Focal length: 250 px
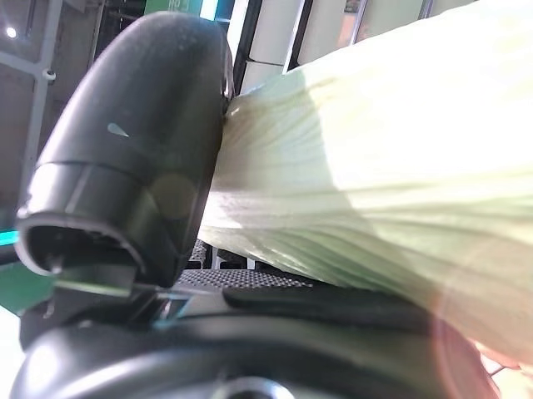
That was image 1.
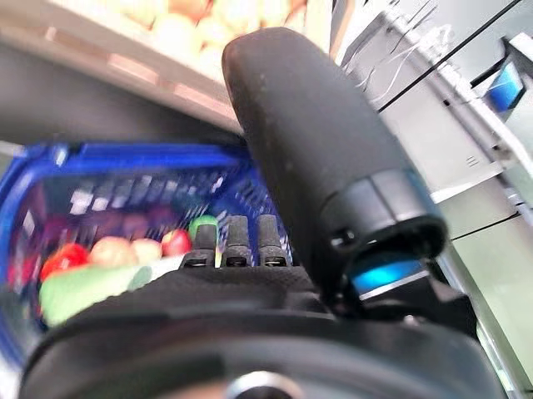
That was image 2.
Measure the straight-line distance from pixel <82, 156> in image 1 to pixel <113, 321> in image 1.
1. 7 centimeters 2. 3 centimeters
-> 2
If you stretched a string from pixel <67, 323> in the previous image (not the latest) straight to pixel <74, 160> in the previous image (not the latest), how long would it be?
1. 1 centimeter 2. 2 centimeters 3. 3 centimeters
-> 3
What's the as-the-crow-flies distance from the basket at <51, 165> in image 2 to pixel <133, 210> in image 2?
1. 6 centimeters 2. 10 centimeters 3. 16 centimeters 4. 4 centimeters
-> 3
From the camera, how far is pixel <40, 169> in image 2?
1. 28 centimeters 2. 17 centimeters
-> 1
